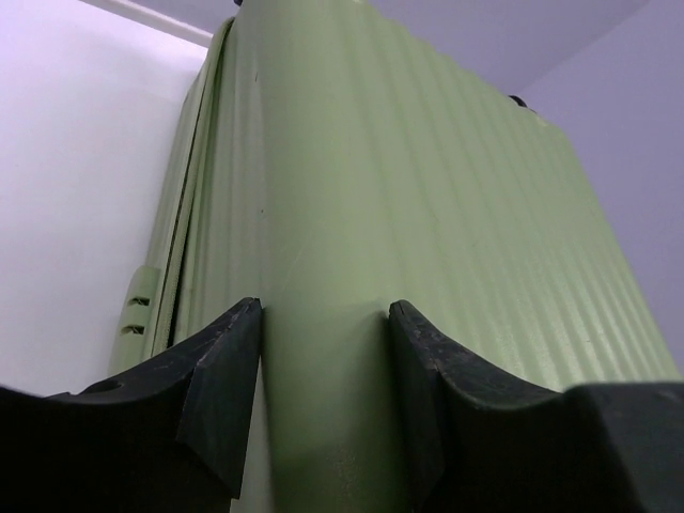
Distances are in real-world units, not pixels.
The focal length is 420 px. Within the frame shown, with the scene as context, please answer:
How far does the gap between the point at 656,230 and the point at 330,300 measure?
788mm

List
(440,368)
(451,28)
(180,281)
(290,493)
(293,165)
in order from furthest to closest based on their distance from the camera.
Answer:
(451,28) → (180,281) → (293,165) → (290,493) → (440,368)

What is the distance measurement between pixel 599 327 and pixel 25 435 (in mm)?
294

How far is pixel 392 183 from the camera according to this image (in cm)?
19.8

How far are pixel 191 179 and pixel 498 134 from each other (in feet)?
0.732

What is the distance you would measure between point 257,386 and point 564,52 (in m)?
0.908

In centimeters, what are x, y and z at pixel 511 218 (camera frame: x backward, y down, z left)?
(-25.8, -2.7, -10.3)

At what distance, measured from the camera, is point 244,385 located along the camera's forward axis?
0.362ft

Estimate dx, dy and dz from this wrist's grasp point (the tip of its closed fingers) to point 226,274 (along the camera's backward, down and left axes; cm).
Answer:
(-3.0, -1.1, 4.6)

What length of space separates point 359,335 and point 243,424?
49 millimetres

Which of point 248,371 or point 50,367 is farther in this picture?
point 50,367

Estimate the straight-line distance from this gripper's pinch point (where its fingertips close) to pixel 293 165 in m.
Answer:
0.061

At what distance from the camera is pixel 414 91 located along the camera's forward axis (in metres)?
0.259

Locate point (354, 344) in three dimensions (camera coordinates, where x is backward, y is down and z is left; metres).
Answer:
(-0.138, 0.028, -0.003)

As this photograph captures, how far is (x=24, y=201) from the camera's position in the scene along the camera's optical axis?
0.291m

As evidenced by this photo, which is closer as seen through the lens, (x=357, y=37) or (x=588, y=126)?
(x=357, y=37)

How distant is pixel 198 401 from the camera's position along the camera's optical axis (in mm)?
77

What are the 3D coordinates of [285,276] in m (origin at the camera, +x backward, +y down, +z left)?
(-0.146, 0.005, 0.021)

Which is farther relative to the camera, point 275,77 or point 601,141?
point 601,141

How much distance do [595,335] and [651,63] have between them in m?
0.712

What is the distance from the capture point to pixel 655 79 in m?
0.714

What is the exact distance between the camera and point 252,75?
208mm

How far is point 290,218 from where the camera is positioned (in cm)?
15.7

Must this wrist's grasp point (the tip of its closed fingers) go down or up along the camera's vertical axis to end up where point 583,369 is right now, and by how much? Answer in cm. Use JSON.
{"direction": "down", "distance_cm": 4.3}

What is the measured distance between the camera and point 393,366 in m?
0.132

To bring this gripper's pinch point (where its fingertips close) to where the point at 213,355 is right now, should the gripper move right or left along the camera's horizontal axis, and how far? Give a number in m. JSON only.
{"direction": "left", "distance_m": 0.024}

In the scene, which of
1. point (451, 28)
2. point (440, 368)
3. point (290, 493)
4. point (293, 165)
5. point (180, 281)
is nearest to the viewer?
point (440, 368)
